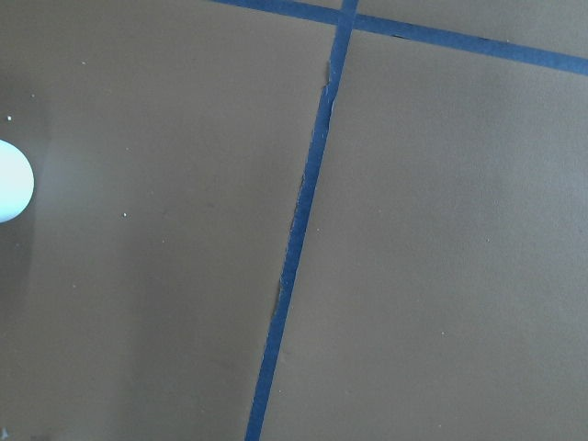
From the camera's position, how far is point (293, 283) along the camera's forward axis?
28.9 cm

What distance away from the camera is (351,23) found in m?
0.278

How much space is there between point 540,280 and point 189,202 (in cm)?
24.1

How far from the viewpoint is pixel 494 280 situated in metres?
0.282

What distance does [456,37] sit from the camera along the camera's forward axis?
0.275 m

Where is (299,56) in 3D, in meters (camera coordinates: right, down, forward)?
(0.004, -0.108, 0.281)

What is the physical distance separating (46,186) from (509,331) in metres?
0.331

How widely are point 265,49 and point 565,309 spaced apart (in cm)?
26.4

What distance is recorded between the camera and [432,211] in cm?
28.2

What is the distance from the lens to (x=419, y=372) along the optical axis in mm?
288

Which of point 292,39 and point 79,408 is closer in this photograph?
point 292,39

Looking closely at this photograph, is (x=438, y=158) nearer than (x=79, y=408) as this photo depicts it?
Yes

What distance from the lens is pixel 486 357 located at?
28.5 centimetres

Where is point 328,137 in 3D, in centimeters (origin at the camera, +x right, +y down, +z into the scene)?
(2.3, -5.4, 28.3)

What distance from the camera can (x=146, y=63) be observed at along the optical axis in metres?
0.286

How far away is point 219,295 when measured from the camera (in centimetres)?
29.2

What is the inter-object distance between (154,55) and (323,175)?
0.140 meters

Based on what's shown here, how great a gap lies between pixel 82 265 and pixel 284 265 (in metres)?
0.142

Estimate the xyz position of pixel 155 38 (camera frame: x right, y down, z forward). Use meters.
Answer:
(-0.093, -0.122, 0.285)

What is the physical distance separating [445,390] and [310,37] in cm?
25.4
